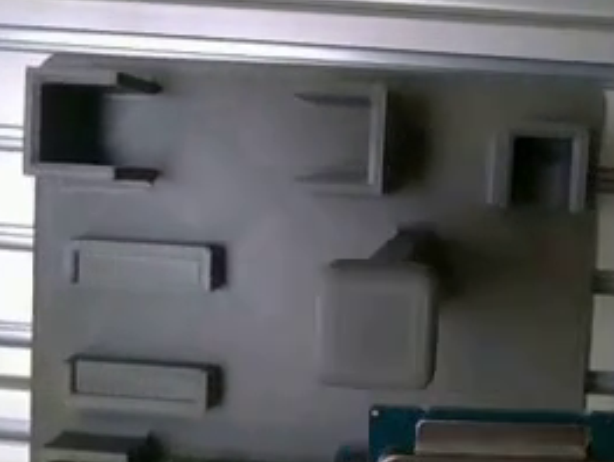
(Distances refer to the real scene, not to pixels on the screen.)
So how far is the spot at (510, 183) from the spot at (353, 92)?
6.2 cm
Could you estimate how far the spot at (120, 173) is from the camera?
35.7 cm
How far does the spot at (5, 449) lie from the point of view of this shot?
39.4 cm
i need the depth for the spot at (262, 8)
36.4 cm
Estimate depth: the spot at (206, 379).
35.9 cm
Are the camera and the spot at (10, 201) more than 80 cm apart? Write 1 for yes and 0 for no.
0
